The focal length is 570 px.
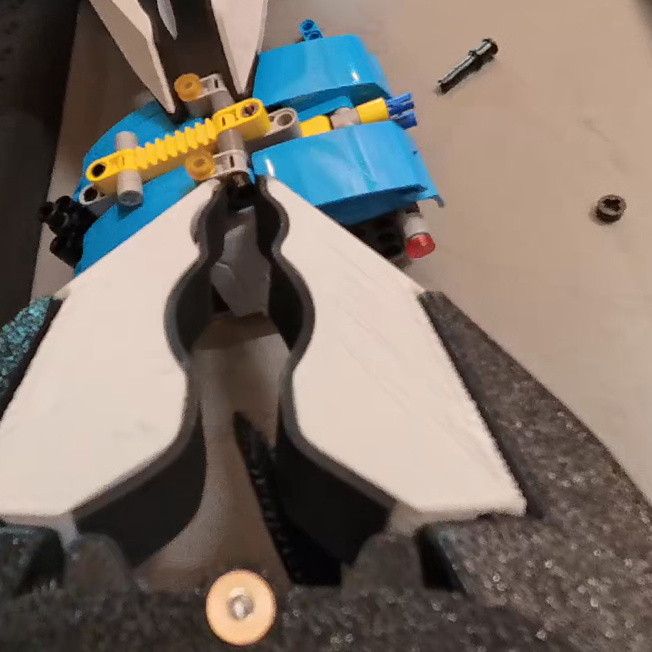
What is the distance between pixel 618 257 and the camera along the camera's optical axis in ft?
0.591

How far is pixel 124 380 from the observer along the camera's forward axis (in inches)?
3.06

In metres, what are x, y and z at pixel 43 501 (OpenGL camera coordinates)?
(-0.032, -0.019, -0.064)

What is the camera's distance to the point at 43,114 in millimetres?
256

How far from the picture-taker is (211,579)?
17.5 centimetres

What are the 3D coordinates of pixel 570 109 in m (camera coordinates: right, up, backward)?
(0.081, 0.076, -0.200)

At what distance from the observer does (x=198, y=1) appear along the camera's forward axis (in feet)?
0.910

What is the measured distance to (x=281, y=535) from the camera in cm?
17.4

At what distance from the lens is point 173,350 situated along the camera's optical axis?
0.084 m

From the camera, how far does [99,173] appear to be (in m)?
0.160

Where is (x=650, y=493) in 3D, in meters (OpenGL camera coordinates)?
(0.076, -0.038, -0.160)

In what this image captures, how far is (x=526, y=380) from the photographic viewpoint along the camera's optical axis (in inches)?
3.37

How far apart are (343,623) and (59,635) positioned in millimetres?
25
